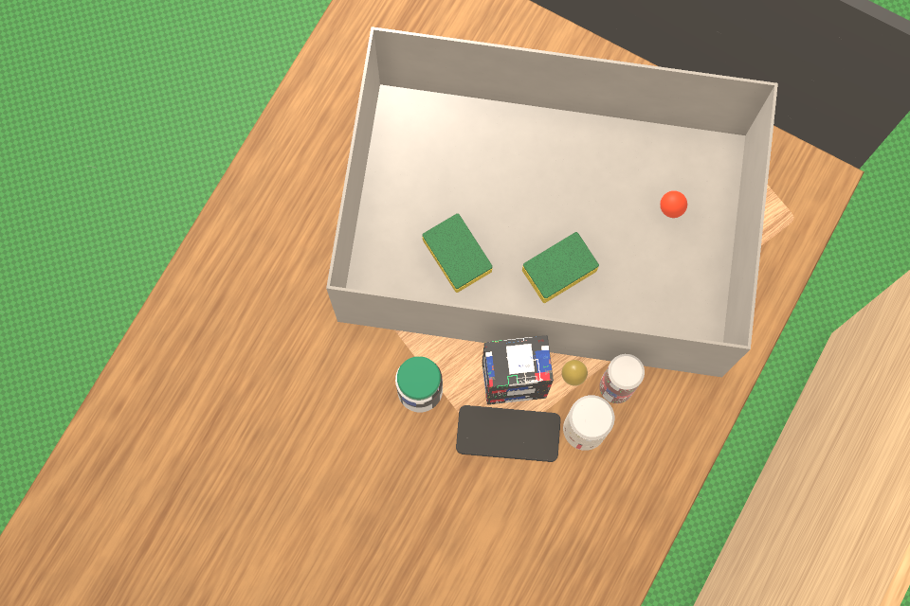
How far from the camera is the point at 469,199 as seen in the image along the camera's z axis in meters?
2.33

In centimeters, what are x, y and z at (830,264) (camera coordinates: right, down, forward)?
(82.0, -8.4, 321.7)

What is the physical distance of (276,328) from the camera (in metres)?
2.29

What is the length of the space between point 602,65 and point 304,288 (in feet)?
1.88

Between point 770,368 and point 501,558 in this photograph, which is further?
point 770,368

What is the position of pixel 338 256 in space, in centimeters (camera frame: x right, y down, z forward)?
(-16.8, -6.8, 213.8)

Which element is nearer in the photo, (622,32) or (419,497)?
(419,497)

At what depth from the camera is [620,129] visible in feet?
7.75

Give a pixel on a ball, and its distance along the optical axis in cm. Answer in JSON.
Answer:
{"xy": [574, 372], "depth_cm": 223.3}

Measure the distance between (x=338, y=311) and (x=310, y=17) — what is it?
4.308 ft

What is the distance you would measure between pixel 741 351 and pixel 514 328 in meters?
0.33

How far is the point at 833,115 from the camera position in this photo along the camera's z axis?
2.43 metres

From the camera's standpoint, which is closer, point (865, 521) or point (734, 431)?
point (865, 521)

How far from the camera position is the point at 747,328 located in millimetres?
2084

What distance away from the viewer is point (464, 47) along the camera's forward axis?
7.152 feet

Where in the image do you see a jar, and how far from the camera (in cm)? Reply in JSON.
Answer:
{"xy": [419, 383], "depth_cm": 215.1}

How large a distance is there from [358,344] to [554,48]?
1.902 feet

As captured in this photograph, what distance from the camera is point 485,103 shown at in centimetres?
236.9

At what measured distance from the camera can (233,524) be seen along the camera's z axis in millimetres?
2218
